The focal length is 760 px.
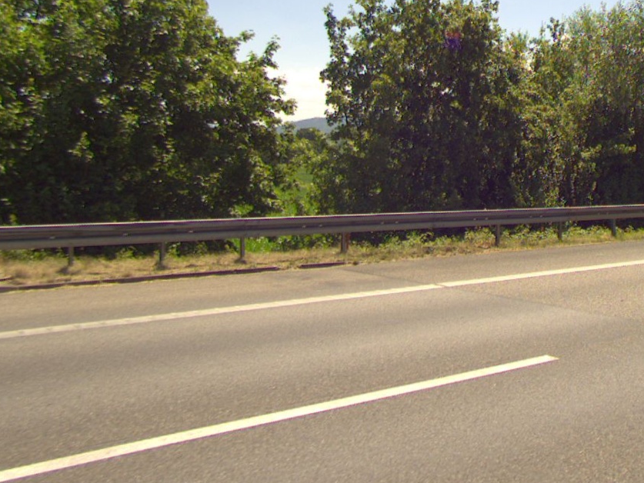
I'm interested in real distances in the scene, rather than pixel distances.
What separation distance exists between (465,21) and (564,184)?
545 centimetres

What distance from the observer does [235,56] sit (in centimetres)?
1947

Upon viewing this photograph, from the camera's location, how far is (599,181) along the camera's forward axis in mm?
22094

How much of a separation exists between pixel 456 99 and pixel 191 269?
15756 mm

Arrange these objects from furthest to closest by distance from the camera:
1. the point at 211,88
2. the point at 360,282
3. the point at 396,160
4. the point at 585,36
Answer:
the point at 585,36, the point at 396,160, the point at 211,88, the point at 360,282

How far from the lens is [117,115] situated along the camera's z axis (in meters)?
15.7

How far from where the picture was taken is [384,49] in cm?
2063

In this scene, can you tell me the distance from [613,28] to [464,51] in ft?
21.6

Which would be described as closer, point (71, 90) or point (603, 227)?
point (71, 90)

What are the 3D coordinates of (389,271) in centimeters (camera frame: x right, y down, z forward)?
(108, 46, 1202)

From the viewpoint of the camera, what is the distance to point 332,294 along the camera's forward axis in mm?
9737

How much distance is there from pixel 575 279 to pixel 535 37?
18253mm

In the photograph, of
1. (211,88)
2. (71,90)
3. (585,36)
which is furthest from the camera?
(585,36)

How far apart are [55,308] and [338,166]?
12386mm

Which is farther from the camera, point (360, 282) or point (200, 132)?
point (200, 132)

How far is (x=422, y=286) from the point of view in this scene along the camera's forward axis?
1041cm

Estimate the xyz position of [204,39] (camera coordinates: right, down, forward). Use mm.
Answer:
(-2795, -4683, 18628)

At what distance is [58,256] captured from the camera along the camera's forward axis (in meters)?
14.5

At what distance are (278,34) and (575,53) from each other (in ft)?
47.1

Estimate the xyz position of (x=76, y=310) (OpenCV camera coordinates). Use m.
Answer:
(-2.66, 0.71, 9.01)

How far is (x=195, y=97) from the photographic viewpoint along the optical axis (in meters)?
16.7

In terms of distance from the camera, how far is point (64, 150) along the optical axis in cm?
1535

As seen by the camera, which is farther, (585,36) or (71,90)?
(585,36)
